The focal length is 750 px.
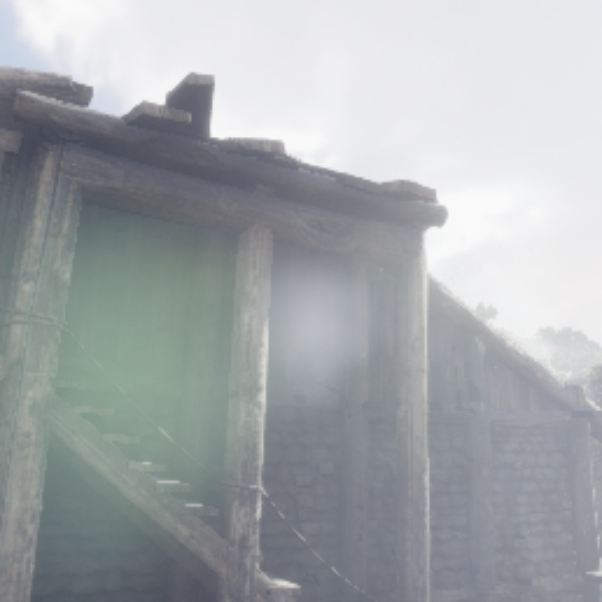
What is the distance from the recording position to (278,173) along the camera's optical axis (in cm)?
919

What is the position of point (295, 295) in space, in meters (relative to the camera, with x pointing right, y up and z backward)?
(0.00, 0.08, -11.67)

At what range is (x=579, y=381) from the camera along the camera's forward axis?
1920 inches

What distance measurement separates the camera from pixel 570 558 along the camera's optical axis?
13.0 meters

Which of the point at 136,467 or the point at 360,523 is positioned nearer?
the point at 136,467

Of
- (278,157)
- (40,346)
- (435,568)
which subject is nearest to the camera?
(40,346)

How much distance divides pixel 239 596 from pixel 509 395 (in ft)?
21.8

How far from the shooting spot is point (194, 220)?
901 cm

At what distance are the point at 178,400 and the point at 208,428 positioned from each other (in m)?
0.57

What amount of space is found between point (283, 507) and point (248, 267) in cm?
397

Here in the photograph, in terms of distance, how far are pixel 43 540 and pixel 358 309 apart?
17.5ft

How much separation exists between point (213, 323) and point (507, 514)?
19.9 ft

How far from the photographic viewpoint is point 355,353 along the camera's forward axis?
11.8 meters

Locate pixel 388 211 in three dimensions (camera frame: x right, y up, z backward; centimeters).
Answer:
(121, 117, -979)

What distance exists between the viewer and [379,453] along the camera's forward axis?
1186 cm

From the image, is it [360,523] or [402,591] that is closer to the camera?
[402,591]

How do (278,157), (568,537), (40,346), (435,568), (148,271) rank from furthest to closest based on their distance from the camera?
(568,537), (435,568), (148,271), (278,157), (40,346)

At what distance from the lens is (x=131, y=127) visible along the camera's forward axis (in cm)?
856

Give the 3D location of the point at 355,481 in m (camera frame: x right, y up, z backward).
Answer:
(0.91, -2.78, -11.47)

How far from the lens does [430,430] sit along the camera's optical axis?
12.3 metres

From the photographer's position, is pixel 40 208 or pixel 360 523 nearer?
pixel 40 208

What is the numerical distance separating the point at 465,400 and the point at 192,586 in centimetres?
526

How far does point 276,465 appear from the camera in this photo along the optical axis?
1113cm
